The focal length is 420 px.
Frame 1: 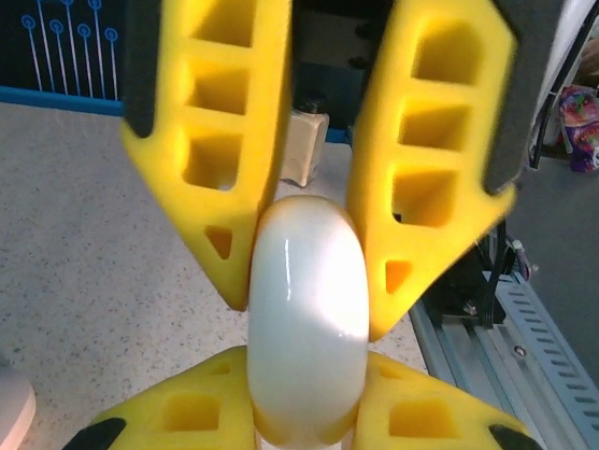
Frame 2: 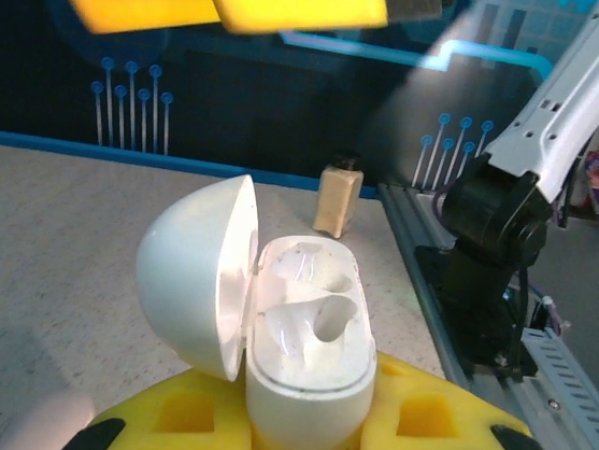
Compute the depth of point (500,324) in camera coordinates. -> about 40.9cm
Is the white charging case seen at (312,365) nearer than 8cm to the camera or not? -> yes
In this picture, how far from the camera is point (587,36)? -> about 35.4cm
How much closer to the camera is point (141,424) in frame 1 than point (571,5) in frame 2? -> 53.9cm
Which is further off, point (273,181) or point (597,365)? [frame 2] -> point (273,181)
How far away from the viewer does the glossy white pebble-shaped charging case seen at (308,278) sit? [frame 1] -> about 6.2cm
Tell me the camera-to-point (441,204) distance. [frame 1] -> about 7.6cm
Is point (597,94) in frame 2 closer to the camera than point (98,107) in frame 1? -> yes
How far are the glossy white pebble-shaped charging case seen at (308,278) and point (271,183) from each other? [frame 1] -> about 2.6cm
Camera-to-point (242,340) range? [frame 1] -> about 31.1cm
